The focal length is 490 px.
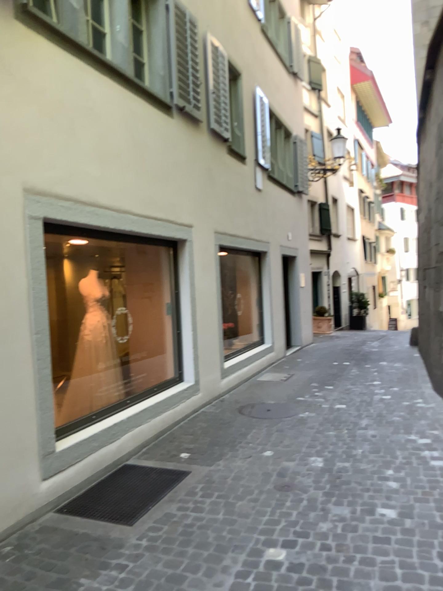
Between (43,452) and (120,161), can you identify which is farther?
(120,161)

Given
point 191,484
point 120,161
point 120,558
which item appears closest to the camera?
point 120,558

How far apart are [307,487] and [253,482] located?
0.40 meters

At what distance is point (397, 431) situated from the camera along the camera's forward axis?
4.56 metres

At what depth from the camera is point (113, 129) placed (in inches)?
171

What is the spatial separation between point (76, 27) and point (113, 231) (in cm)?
163

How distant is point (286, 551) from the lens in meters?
2.71

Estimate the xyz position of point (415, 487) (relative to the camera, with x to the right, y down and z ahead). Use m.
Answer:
(1.34, 1.35, 3.39)

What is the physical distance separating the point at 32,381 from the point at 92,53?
8.89 ft

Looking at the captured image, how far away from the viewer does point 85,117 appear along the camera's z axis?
397cm

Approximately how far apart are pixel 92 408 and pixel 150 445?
0.68 metres

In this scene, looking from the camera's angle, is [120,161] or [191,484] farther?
[120,161]

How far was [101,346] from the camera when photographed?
4453mm

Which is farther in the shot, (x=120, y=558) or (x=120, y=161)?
(x=120, y=161)

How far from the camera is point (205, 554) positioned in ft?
9.04

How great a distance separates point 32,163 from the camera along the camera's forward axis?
340 cm

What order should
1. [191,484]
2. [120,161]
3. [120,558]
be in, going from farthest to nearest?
[120,161], [191,484], [120,558]

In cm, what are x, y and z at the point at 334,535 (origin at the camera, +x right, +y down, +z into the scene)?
(65, 141, 283)

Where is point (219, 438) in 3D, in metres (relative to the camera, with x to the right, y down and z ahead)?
(-0.03, 1.39, 4.68)

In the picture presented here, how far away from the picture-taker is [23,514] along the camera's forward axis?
3.19m

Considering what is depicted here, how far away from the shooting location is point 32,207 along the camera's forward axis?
3.38m

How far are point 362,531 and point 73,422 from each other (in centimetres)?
238

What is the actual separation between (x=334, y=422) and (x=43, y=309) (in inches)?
122
